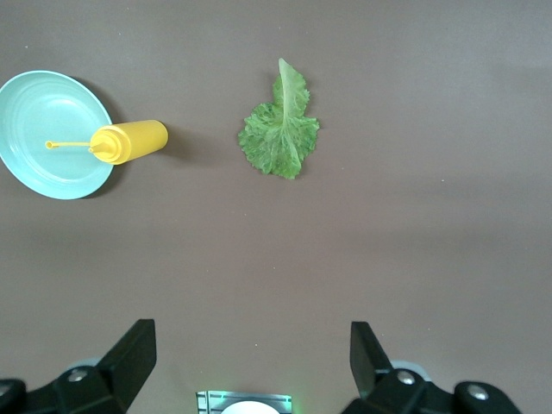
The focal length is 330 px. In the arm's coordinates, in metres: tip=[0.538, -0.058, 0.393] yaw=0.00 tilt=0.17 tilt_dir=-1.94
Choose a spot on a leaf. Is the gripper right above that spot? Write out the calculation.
Leaf: pixel (277, 138)
Where the gripper would land: (283, 180)
Error right in the image ≈ -0.008 m
Error up in the image ≈ 0.068 m
Image right, in the arm's axes = (cos(yaw), sin(yaw)) = (cos(0.00), sin(0.00)) = (1.000, 0.000)
Image up, in the arm's axes = (-sin(yaw), cos(yaw)) = (0.000, 1.000)
Move = error right × image right + error up × image up = -0.008 × (1.000, 0.000) + 0.068 × (0.000, 1.000) = (-0.008, 0.068) m
Goal = tip + move = (0.538, -0.058) + (-0.008, 0.068) = (0.530, 0.010) m
Distance to move = √((-0.008)² + 0.068²) = 0.068 m
Lined up (within 0.02 m)? 0.068 ≥ 0.02, so no
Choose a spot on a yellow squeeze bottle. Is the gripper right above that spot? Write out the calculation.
Yellow squeeze bottle: pixel (119, 142)
Where the gripper would land: (283, 180)
Error right in the image ≈ -0.189 m
Error up in the image ≈ 0.073 m
Image right, in the arm's axes = (cos(yaw), sin(yaw)) = (cos(0.00), sin(0.00)) = (1.000, 0.000)
Image up, in the arm's axes = (-sin(yaw), cos(yaw)) = (0.000, 1.000)
Move = error right × image right + error up × image up = -0.189 × (1.000, 0.000) + 0.073 × (0.000, 1.000) = (-0.189, 0.073) m
Goal = tip + move = (0.538, -0.058) + (-0.189, 0.073) = (0.349, 0.015) m
Distance to move = √((-0.189)² + 0.073²) = 0.203 m
Lined up (within 0.02 m)? 0.203 ≥ 0.02, so no
